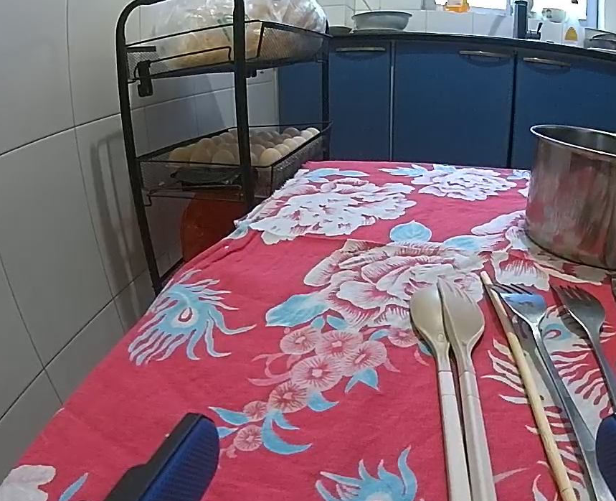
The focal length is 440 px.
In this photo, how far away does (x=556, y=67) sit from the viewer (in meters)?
1.126

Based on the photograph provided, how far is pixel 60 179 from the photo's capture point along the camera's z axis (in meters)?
0.589

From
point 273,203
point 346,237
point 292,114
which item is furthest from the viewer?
point 292,114

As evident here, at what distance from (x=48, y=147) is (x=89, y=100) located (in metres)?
0.113

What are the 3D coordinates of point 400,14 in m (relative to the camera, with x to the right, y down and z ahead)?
(0.284, -0.845, 1.387)

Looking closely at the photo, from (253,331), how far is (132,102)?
0.657 meters

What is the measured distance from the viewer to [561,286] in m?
0.234

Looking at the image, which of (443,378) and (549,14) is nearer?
(443,378)

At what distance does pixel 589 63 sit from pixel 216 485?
146.8 cm

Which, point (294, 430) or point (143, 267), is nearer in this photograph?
point (294, 430)

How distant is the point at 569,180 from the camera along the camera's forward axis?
9.74 inches

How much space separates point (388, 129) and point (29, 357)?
3.856 feet

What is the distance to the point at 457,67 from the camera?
4.005 feet

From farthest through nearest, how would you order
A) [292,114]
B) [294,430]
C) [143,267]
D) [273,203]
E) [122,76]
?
1. [292,114]
2. [143,267]
3. [122,76]
4. [273,203]
5. [294,430]

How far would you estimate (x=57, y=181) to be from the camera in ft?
1.908

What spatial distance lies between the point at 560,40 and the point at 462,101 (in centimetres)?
72.3

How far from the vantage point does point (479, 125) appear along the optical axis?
1.271m

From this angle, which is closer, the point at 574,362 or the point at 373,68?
the point at 574,362

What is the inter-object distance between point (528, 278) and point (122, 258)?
68.0 cm

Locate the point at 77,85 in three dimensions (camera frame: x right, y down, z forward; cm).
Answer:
(-37.4, -26.1, 59.3)

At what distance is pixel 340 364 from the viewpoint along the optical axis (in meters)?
0.196

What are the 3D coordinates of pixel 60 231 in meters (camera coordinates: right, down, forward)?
(-0.381, -0.038, 0.597)

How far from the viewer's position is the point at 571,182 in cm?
24.6
